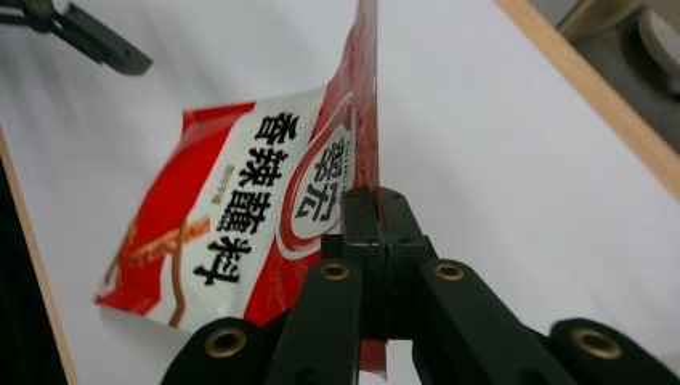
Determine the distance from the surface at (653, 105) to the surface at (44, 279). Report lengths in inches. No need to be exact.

Approximately 75 inches.

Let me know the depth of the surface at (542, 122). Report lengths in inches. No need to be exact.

Close to 14 inches.

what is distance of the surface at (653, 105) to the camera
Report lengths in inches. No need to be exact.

It's 55 inches away.

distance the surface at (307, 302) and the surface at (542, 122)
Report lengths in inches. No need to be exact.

~14 inches

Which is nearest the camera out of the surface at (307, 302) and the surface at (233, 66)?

It looks like the surface at (307, 302) is nearer.

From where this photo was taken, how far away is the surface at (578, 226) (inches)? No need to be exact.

The camera is 12 inches from the surface at (578, 226).

